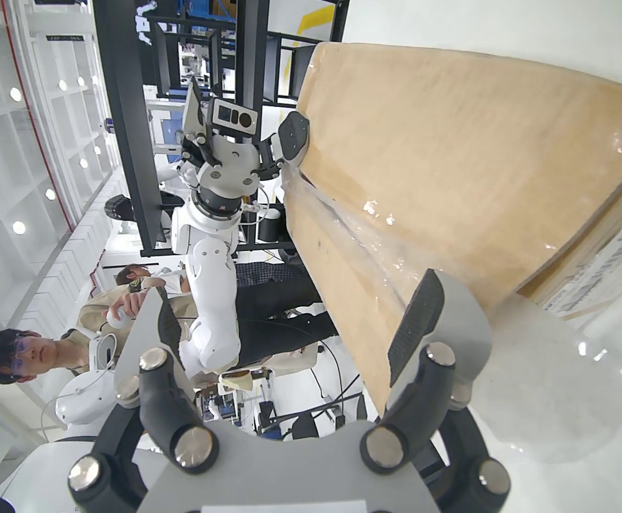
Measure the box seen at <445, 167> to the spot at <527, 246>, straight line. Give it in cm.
5.6 centimeters.

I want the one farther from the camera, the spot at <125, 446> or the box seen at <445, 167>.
The box seen at <445, 167>.

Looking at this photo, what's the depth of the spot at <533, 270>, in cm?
9.8 centimeters.

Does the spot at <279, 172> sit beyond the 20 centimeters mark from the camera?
Yes.

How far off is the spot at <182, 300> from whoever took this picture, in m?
0.926 meters.

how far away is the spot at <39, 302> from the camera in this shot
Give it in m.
3.467 meters.

